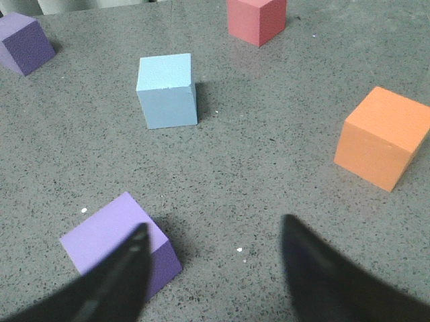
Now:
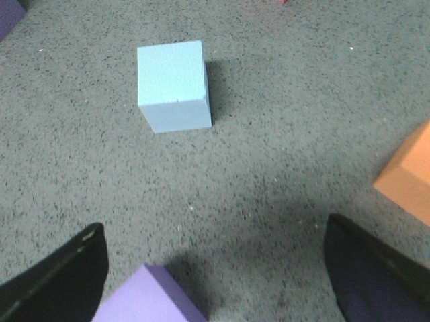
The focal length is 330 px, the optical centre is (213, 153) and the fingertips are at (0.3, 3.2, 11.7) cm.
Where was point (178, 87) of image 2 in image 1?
[169, 79]
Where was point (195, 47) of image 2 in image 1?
[185, 57]
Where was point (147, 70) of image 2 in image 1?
[146, 69]
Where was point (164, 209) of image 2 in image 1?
[151, 182]
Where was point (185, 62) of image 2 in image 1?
[176, 65]
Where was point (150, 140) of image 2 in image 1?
[144, 134]
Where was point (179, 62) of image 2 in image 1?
[171, 65]
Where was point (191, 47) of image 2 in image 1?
[182, 56]
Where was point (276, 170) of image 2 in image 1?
[250, 152]
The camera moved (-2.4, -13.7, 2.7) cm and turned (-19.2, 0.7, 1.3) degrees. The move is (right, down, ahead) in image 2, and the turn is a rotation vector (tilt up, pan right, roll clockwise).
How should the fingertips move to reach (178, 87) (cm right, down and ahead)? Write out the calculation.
In image 1: (169, 79)
Lens distortion: small
Corrected for the turn = (169, 79) rotated by (19.2, -0.7, -1.3) degrees = (155, -51)
Disparity in y = -51 - 87 = -138 px
Pixels from centre = -51 - 153 = -204 px
Depth = (focal length * move down - pixels from centre * move ahead) / disparity = (330 * (-13.7) - (-204) * 2.7) / (-138) = (-4521 - (-550.8)) / (-138) = -3970.2 / (-138) = 28.8 cm
Right of the camera = (x - centre x) * depth / focal length = (178 - 213) * 28.8 / 330 = -3.1 cm
Down from the camera = (y - centre y) * depth / focal length = (87 - 153) * 28.8 / 330 = -5.8 cm
From the fingertips = (right, down, depth) - fingertips = (-3.1, -5.8, 28.8) - (0.3, 3.2, 11.7) = (-3.4, -9.0, 17.1) cm
Between the fingers? no
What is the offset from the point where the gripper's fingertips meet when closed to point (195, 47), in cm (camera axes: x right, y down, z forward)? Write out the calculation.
In image 1: (185, 57)
Lens distortion: small
Corrected for the turn = (185, 57) rotated by (19.2, -0.7, -1.3) degrees = (172, -81)
Disparity in y = -81 - 47 = -128 px
Pixels from centre = -81 - 153 = -234 px
Depth = (focal length * move down - pixels from centre * move ahead) / disparity = (330 * (-13.7) - (-234) * 2.7) / (-128) = (-4521 - (-631.8)) / (-128) = -3889.2 / (-128) = 30.4 cm
Right of the camera = (x - centre x) * depth / focal length = (195 - 213) * 30.4 / 330 = -1.7 cm
Down from the camera = (y - centre y) * depth / focal length = (47 - 153) * 30.4 / 330 = -9.8 cm
From the fingertips = (right, down, depth) - fingertips = (-1.7, -9.8, 30.4) - (0.3, 3.2, 11.7) = (-2.0, -13.0, 18.7) cm
Between the fingers? no
